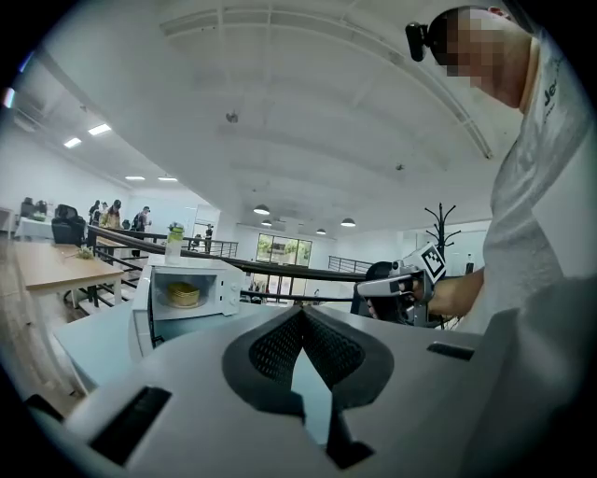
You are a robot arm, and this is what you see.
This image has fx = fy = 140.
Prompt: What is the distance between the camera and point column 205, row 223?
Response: 4.93 m

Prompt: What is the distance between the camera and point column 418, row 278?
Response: 0.22 m

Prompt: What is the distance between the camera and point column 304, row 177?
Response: 4.34 m

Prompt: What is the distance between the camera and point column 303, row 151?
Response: 3.18 m

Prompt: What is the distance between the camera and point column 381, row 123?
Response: 1.90 m

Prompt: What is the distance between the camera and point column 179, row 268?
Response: 0.46 m

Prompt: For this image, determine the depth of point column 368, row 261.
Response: 5.35 m

